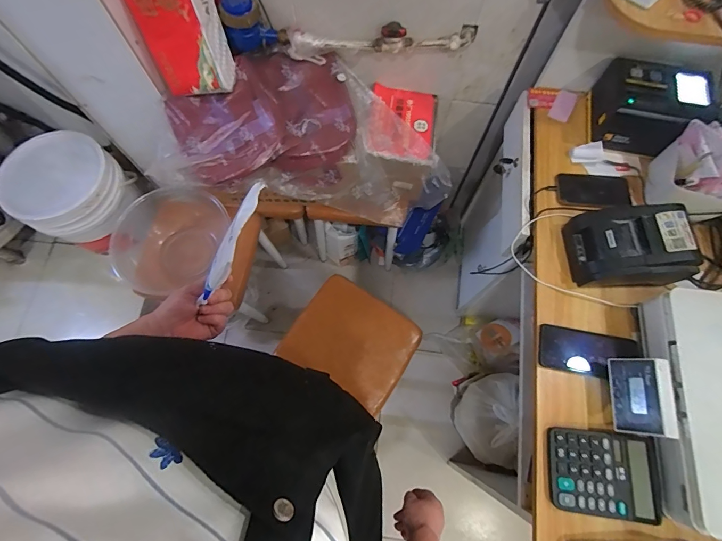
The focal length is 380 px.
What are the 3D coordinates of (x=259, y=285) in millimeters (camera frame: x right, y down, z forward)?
(-393, 57, 1461)

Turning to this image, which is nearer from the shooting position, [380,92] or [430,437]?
[380,92]

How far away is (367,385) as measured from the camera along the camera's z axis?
0.943m

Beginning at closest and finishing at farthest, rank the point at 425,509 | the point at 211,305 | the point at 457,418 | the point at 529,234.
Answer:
1. the point at 211,305
2. the point at 425,509
3. the point at 529,234
4. the point at 457,418

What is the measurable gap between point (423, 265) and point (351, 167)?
574 millimetres

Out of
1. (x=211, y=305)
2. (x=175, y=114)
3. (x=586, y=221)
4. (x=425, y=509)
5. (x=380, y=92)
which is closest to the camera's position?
(x=211, y=305)

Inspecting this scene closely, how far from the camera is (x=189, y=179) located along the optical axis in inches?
32.15

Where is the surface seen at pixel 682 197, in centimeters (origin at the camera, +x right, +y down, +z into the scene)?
(61.0, -13.9, 71.7)

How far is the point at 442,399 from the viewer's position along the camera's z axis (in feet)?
4.379

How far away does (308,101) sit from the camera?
0.881 m

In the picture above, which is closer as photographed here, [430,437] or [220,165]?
[220,165]

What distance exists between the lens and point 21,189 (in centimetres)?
101.4

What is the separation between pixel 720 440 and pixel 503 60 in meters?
0.835

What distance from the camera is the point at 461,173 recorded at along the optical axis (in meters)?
1.350

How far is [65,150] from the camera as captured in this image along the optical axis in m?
1.060

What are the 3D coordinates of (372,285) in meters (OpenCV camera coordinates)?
(0.046, 0.059, 1.524)

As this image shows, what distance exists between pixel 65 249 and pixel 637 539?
1.796 metres

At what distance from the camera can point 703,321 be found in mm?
581

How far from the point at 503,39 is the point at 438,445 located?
121.3 cm

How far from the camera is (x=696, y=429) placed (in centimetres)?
53.9

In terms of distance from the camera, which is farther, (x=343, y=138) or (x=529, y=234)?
(x=343, y=138)

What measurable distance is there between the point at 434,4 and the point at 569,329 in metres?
0.709

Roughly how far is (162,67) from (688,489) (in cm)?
116.1
